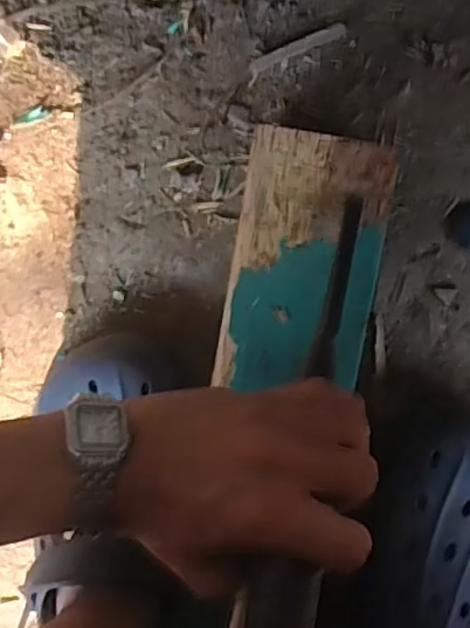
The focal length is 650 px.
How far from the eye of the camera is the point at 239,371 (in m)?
0.430

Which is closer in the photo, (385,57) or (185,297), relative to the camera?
(385,57)

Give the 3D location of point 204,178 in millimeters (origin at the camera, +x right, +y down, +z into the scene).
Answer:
(-22, -98, 467)

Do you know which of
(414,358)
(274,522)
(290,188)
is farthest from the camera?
(414,358)

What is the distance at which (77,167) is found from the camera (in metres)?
0.482

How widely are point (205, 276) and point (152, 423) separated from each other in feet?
0.650

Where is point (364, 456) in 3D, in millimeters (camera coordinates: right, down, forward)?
(59, 65, 302)

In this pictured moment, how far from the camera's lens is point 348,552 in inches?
10.59

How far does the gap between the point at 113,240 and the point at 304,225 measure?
149 millimetres

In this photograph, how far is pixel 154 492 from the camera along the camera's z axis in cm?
27.5

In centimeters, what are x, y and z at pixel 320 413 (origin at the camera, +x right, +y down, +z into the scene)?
(4.0, 4.5, 30.1)

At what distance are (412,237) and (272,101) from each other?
13.9cm

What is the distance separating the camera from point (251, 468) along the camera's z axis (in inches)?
10.80

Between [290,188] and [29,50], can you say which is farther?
[29,50]

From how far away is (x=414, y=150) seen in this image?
0.441 meters

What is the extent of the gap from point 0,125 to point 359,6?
0.905 ft

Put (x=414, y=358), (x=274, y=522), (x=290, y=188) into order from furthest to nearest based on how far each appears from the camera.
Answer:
(x=414, y=358) > (x=290, y=188) > (x=274, y=522)

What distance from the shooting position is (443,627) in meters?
0.413

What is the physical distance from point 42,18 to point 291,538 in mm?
405

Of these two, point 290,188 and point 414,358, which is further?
point 414,358

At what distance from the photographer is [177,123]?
47.0 centimetres

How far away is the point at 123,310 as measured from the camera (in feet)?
1.572

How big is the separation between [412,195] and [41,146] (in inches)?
10.73
